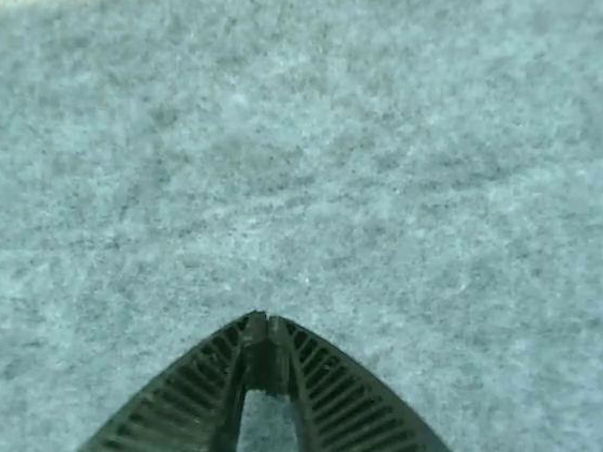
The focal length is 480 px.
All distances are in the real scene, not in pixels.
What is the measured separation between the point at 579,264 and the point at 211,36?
0.390 feet

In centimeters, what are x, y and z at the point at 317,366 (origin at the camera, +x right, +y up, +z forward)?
(0.3, -3.0, 10.2)

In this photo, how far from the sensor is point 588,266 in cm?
12.4

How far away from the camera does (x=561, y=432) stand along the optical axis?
11.8 centimetres

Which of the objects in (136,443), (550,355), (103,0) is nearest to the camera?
(136,443)

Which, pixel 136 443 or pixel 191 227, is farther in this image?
pixel 191 227

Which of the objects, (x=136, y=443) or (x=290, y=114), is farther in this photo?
(x=290, y=114)

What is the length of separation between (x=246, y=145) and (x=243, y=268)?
35 millimetres

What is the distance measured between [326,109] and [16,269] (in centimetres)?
9.8

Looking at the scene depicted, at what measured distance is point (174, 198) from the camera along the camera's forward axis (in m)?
0.14

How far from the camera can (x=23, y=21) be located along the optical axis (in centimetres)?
14.9

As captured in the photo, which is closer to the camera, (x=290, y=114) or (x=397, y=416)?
(x=397, y=416)

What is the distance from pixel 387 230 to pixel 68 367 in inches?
3.71

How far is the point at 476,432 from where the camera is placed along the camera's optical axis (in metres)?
0.12

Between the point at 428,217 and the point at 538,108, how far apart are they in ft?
0.14

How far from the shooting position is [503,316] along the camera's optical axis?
0.406ft

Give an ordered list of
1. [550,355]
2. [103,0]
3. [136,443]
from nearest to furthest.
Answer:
[136,443] → [550,355] → [103,0]

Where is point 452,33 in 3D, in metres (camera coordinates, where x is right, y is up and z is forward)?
(0.042, 0.054, 0.137)

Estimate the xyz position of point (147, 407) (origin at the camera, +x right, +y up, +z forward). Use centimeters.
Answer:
(-2.9, -3.4, 8.9)

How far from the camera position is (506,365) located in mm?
122

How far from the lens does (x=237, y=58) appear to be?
141 millimetres

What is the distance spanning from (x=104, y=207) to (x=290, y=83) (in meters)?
0.06

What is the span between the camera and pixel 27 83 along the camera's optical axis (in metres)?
0.15
